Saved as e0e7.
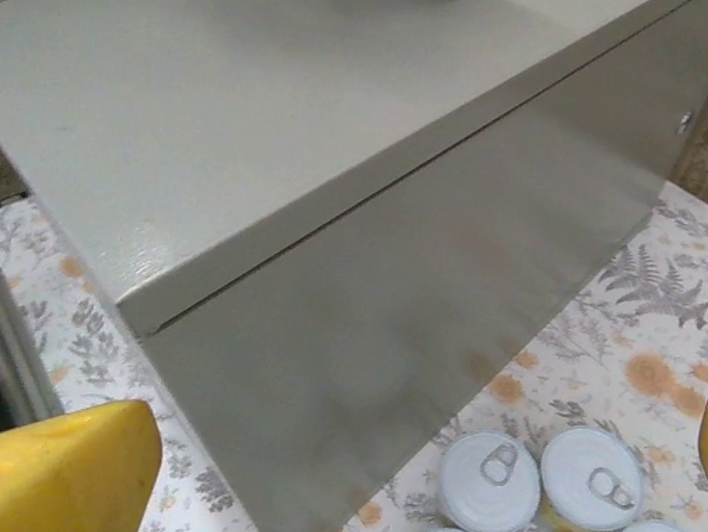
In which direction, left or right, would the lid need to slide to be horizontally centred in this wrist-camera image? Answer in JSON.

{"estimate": "left"}

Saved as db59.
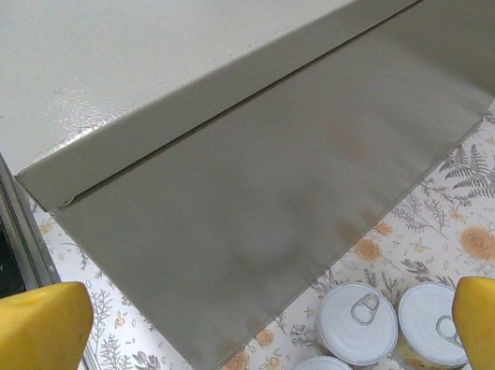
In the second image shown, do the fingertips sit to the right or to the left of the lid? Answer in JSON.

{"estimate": "left"}

